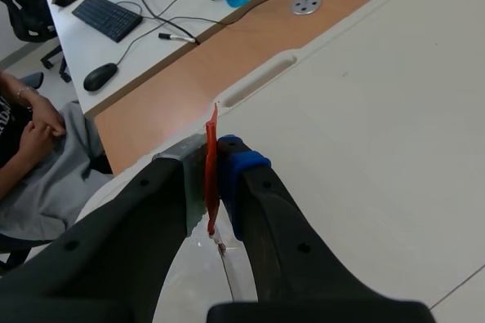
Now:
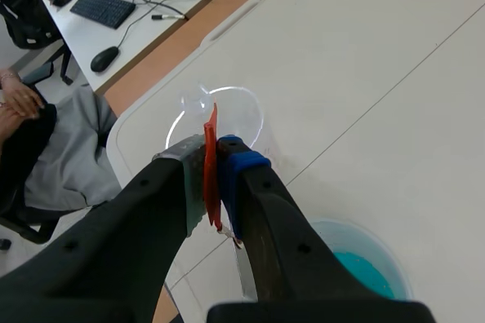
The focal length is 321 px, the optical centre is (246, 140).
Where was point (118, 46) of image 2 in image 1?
[117, 64]
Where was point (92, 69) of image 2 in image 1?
[85, 87]
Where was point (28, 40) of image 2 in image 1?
[29, 32]
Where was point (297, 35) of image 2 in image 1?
[345, 124]
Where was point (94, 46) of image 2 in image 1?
[91, 58]
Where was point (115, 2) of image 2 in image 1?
[121, 11]
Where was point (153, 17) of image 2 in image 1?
[160, 35]
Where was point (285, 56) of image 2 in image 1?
[327, 154]
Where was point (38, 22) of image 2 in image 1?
[42, 15]
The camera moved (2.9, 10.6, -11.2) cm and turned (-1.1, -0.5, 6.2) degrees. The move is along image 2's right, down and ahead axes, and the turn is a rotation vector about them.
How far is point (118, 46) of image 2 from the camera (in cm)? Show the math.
Match in image 1: (117, 64)
Lens distortion: small
With the camera's turn undone = (117, 64) rotated by (1.1, 0.5, -6.2) degrees = (112, 72)
Disparity in y = 72 − 46 = 26 px
Pixels from centre = 72 − 140 = -68 px
Depth = (focal length × move down − pixels from centre × move ahead) / disparity = (321 × 10.6 − (-68) × (-11.2)) / 26 = (3402.6 − 761.6) / 26 = 2641 / 26 = 101.6 cm
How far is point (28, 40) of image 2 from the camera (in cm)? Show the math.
Match in image 1: (29, 32)
Lens distortion: small
With the camera's turn undone = (29, 32) rotated by (1.1, 0.5, -6.2) degrees = (21, 50)
Disparity in y = 50 − 40 = 10 px
Pixels from centre = 50 − 140 = -90 px
Depth = (focal length × move down − pixels from centre × move ahead) / disparity = (321 × 10.6 − (-90) × (-11.2)) / 10 = (3402.6 − 1008) / 10 = 2394.6 / 10 = 239.5 cm
